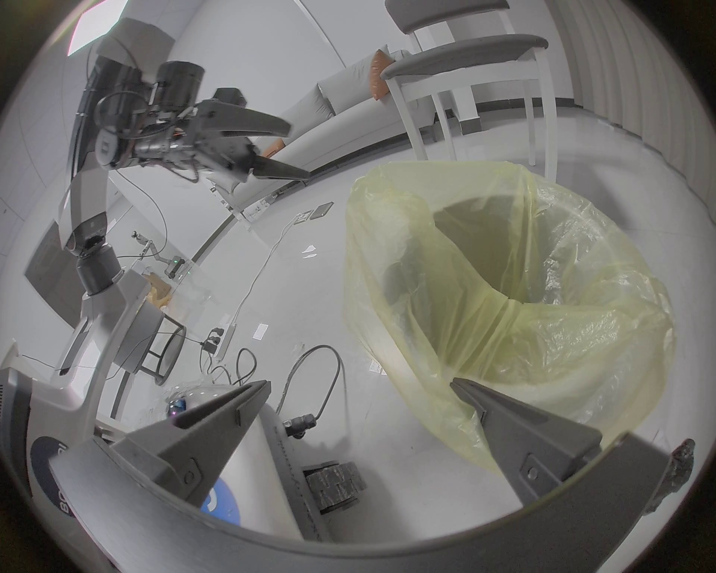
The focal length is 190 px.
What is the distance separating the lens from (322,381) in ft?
1.37

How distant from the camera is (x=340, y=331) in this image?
487 millimetres

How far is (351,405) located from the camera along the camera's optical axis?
1.160ft

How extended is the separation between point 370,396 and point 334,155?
5.236 ft

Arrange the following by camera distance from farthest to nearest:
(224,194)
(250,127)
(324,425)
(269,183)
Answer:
(224,194) → (269,183) → (324,425) → (250,127)

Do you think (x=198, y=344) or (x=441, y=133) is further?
(x=441, y=133)

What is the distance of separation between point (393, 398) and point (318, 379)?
188 millimetres

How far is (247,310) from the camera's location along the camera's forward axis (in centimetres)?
78.8

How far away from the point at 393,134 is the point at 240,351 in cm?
150.0

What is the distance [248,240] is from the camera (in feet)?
5.07

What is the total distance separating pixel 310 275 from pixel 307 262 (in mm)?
92

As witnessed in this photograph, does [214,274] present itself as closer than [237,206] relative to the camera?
Yes

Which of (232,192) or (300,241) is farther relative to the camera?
(232,192)

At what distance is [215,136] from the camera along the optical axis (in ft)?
0.35

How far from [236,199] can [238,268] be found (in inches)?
54.56

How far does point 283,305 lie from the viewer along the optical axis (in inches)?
26.59

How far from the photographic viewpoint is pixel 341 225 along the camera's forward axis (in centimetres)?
84.3

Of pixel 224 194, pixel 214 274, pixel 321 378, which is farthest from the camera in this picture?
pixel 224 194

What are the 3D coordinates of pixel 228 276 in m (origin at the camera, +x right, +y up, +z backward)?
(-0.917, 0.071, -1.214)

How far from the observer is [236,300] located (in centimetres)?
90.7

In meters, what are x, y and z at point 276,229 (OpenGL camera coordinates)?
(-0.574, 0.406, -1.283)

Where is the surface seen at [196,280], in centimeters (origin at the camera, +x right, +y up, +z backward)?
(-185.0, 7.7, -182.2)

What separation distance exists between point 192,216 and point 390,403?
13.425 feet
